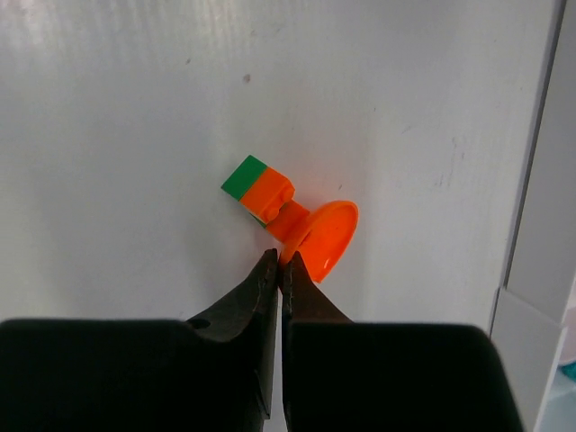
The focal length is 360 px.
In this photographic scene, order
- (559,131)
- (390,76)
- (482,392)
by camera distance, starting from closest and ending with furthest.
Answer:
1. (482,392)
2. (390,76)
3. (559,131)

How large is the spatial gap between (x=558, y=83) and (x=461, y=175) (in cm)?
6.4

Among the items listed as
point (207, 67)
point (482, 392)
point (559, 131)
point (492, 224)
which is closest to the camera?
point (482, 392)

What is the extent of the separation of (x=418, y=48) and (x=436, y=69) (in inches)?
0.57

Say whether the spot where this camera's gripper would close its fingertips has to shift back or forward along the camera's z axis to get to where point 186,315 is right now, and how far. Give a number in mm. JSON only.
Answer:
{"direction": "forward", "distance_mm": 18}

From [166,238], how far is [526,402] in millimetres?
243

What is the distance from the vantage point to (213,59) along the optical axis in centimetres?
13.4

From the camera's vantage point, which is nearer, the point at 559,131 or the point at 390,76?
the point at 390,76

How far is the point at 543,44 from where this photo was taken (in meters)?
0.177

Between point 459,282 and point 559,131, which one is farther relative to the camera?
point 459,282

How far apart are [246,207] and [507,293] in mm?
193

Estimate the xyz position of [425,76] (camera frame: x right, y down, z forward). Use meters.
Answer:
(0.060, -0.064, 0.163)

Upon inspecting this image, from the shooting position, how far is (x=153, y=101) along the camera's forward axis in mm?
133

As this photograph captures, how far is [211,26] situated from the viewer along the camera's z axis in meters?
0.130

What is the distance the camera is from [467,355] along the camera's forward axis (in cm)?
3.2

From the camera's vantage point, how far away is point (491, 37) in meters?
0.167

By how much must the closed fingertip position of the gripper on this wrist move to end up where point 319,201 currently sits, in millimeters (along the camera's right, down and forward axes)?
(17, -25, 19)

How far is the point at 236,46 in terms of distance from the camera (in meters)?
0.135

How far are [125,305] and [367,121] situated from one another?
137 millimetres

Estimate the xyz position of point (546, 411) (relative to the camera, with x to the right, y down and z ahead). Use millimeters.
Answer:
(207, 162, 288)

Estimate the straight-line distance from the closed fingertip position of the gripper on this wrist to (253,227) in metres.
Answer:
0.023

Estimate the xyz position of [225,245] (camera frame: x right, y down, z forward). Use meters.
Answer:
(-0.032, 0.014, 0.162)

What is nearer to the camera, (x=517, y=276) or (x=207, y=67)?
(x=207, y=67)

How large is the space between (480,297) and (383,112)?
0.144 metres

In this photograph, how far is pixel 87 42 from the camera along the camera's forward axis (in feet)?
0.395

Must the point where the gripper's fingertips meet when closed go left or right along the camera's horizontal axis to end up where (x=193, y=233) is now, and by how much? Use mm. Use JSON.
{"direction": "left", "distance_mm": 39}

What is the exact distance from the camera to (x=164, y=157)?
141 millimetres
